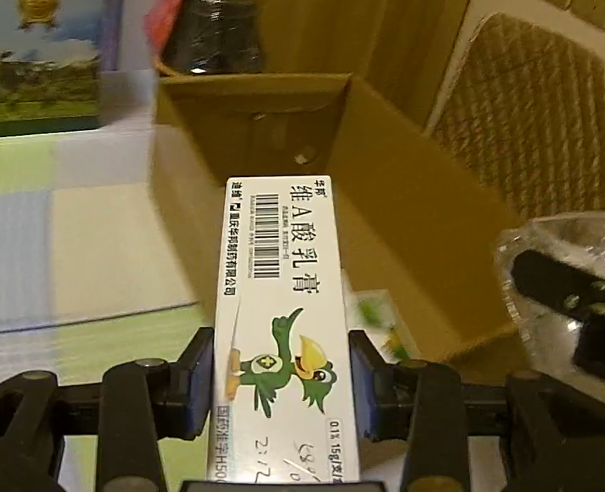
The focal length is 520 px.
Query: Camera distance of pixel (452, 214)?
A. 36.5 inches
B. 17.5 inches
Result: B
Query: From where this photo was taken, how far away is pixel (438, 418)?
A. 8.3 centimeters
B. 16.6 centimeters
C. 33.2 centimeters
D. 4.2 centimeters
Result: A
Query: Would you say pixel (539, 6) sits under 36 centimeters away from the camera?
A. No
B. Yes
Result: A
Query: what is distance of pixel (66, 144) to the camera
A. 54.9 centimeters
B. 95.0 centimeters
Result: A
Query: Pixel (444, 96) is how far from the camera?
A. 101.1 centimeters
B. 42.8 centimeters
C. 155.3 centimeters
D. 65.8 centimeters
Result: A
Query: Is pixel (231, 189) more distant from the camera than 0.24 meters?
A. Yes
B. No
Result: B
